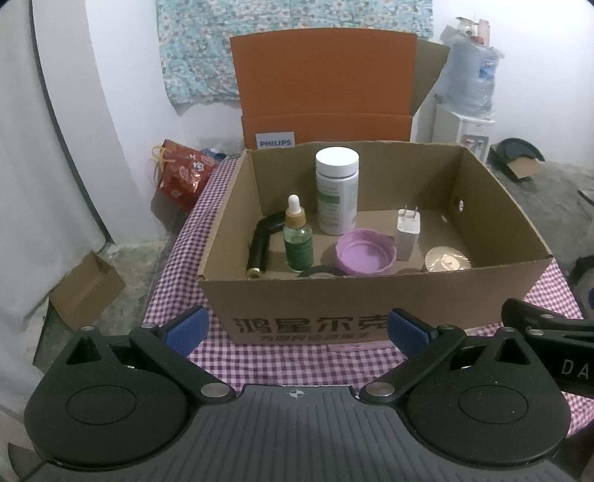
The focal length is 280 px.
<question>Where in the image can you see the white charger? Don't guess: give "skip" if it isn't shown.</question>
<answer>[407, 235]</answer>
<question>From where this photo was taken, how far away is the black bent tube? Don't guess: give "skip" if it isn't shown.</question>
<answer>12.9 in.</answer>
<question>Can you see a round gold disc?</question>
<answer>Yes.</answer>
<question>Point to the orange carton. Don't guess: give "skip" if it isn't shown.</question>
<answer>[327, 89]</answer>
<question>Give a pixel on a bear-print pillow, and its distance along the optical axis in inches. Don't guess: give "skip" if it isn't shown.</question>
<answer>skip</answer>
